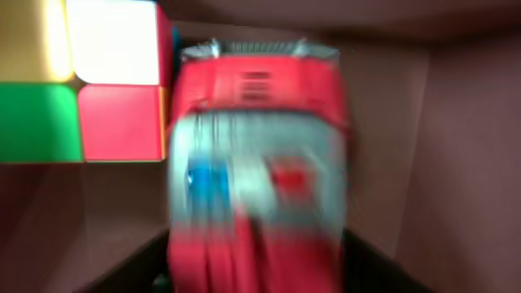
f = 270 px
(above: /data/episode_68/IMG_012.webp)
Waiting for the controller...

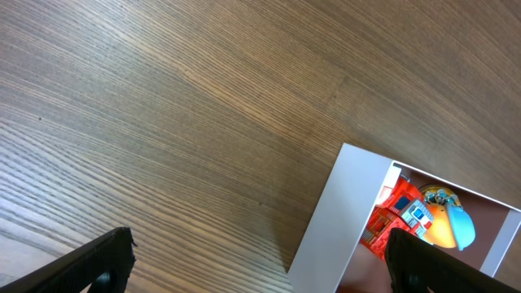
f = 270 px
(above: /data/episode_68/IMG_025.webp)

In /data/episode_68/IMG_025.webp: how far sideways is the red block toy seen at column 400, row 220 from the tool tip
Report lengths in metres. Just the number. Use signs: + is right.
+0.15
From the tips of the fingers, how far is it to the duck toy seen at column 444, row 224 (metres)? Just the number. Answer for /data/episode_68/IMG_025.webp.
0.28
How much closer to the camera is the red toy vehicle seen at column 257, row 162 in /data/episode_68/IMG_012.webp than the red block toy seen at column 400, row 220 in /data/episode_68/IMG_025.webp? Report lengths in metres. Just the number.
0.21
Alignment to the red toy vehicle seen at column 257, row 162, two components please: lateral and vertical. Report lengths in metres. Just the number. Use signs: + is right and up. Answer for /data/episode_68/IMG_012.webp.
[+0.00, +0.04]
